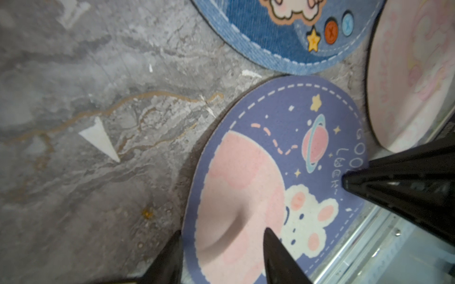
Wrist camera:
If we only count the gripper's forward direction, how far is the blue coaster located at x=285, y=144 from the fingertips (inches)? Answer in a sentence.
The approach-axis offset between the TCP and the blue coaster located at x=285, y=144 is 1.4 in.
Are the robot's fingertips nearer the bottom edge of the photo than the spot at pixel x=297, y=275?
No.
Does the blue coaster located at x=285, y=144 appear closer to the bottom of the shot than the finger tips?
No.
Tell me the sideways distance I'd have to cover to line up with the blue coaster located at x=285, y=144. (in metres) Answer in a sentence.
Seen from the wrist camera, the blue coaster located at x=285, y=144 is offset from the fingertips by 0.041 m right.
